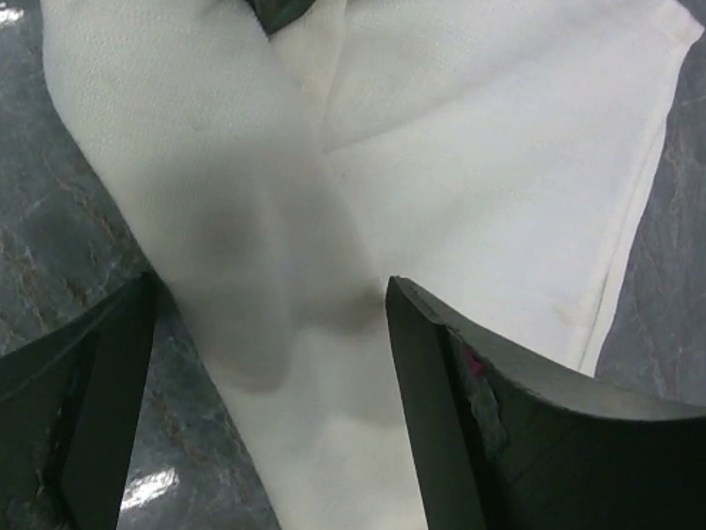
Along the approach direction, how far must the gripper still advance to reach the napkin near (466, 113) (millimeters)? A rough figure will do. Digits only.

62

Sideways distance, fingertips to the napkin (millimeters)? A rough figure will do. Digits only. Count right as positive.

64

